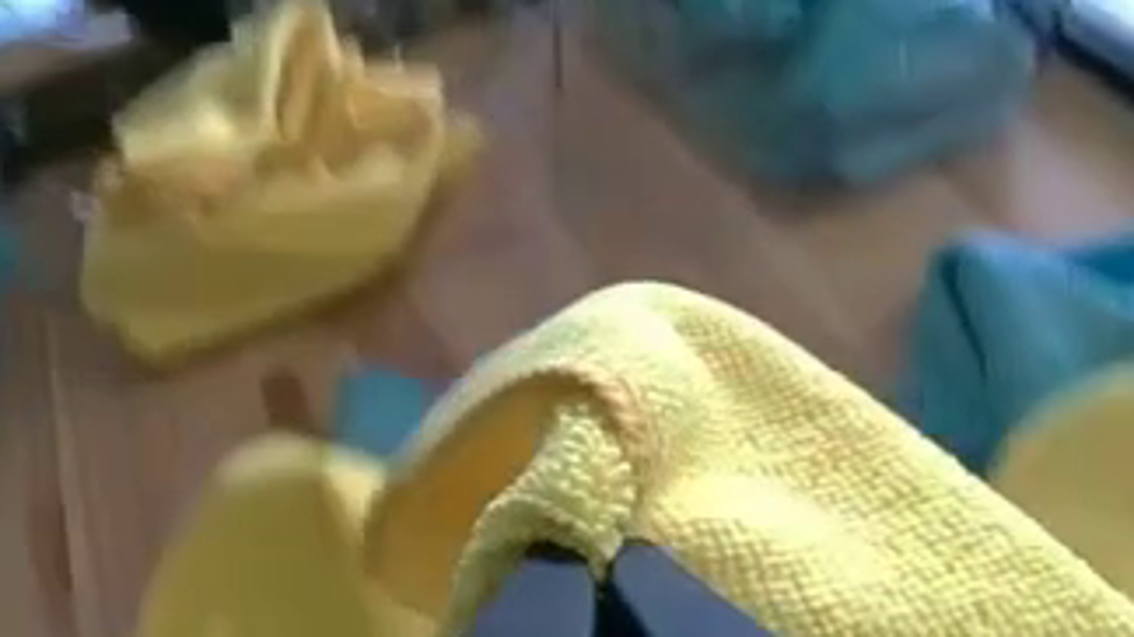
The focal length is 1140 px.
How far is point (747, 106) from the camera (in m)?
0.501
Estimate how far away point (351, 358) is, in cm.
49.0
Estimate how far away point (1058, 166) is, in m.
0.495
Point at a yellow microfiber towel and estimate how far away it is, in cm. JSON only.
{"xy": [292, 141], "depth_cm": 48.3}
